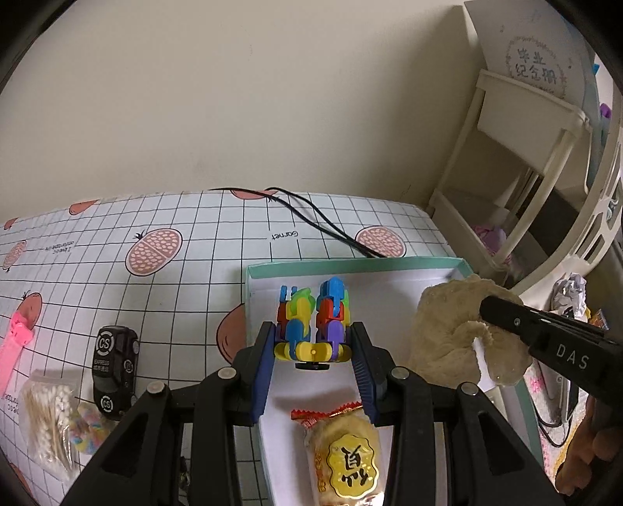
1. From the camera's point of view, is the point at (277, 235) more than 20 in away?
No.
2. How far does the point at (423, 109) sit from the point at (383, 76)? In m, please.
About 0.092 m.
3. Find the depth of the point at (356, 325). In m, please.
Looks like 0.108 m.
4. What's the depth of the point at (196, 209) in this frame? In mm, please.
That's 261 mm.
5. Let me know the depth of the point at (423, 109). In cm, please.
29.6 cm from the camera.
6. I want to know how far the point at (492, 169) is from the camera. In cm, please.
Approximately 38.6 cm.
